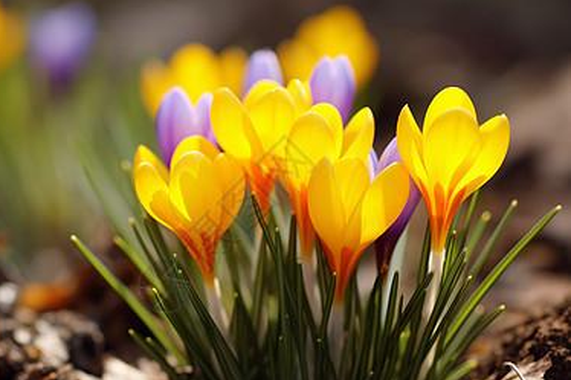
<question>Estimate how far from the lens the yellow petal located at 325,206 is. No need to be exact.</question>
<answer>283 mm</answer>
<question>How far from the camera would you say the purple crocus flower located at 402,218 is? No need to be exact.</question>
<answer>304 mm</answer>
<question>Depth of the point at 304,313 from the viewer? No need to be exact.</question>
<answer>312 mm</answer>
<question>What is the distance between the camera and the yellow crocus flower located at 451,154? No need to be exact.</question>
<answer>282 mm</answer>
